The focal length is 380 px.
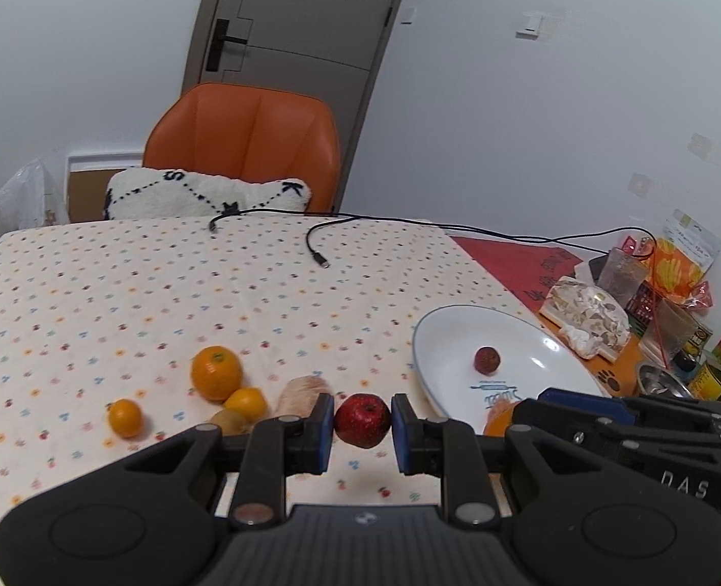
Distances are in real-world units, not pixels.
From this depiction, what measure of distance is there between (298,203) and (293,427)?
75.7 centimetres

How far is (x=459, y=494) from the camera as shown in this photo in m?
0.065

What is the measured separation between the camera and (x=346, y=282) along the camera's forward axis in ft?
1.441

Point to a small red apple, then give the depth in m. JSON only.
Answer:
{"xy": [363, 420], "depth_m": 0.138}

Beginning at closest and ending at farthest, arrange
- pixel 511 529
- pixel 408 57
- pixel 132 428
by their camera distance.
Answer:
pixel 511 529 < pixel 132 428 < pixel 408 57

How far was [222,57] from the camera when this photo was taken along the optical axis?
129.1 cm

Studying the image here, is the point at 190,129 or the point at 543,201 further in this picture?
the point at 543,201

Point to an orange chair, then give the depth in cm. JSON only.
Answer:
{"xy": [247, 141], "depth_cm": 86.1}

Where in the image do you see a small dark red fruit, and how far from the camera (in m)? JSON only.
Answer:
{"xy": [486, 359], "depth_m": 0.340}

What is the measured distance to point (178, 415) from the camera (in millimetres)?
230

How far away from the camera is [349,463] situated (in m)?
0.238

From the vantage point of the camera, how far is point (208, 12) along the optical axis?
1.134m

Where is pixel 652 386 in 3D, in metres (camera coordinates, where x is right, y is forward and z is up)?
(0.377, 0.371, -0.115)

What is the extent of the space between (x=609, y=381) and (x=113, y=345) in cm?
56.0

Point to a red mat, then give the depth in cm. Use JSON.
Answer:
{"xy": [515, 257], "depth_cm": 69.5}

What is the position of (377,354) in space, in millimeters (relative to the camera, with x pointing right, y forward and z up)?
(16, 344, -56)

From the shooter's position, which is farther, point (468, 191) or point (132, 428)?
point (468, 191)

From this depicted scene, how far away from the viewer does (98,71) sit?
1.058m

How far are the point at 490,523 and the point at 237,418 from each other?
0.196 meters

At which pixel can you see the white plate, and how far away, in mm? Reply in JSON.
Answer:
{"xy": [449, 329], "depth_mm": 361}

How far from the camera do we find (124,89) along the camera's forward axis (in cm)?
116.8

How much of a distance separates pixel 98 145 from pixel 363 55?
127.0 cm

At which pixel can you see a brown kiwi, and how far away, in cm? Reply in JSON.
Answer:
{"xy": [229, 421], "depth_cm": 21.3}
